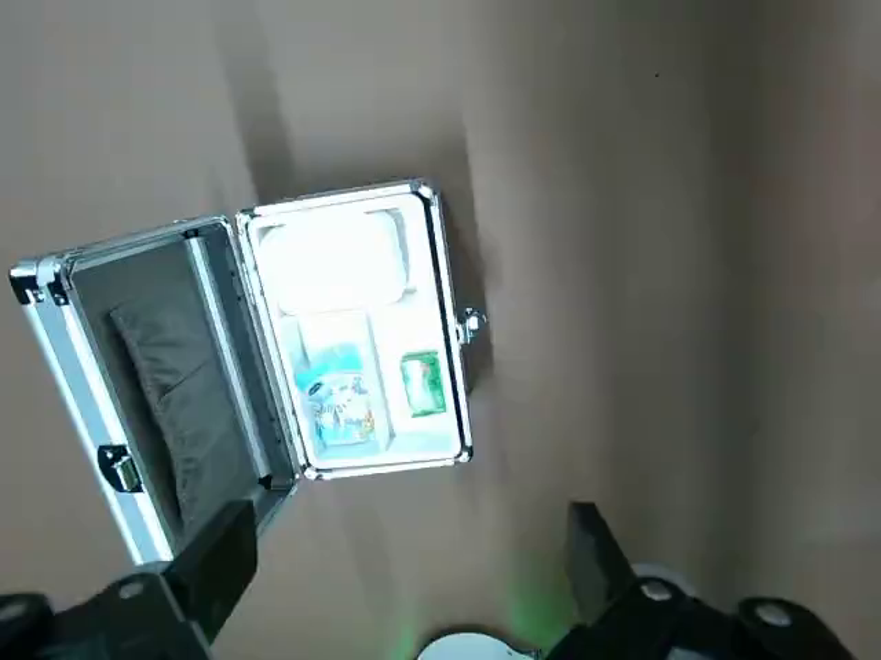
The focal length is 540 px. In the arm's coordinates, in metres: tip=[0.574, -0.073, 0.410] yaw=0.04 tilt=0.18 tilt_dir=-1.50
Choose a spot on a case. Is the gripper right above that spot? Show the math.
Case: at (242, 356)
Where the gripper would land: (436, 285)
Offset right in the image ≈ -0.169 m
Offset up in the image ≈ -0.059 m
Image right, in the arm's axes = (cos(yaw), sin(yaw)) = (cos(0.04), sin(0.04)) = (0.999, 0.040)
Image up, in the arm's axes = (-sin(yaw), cos(yaw)) = (-0.040, 0.999)
Move = offset right · image right + offset up · image up = -0.169 · (0.999, 0.040) + (-0.059) · (-0.040, 0.999) = (-0.166, -0.066) m
Goal = tip + move = (0.574, -0.073) + (-0.166, -0.066) = (0.408, -0.139) m
Length of the move = √((-0.166)² + (-0.066)²) = 0.179 m
Lined up (within 0.02 m)? 0.179 ≥ 0.02, so no
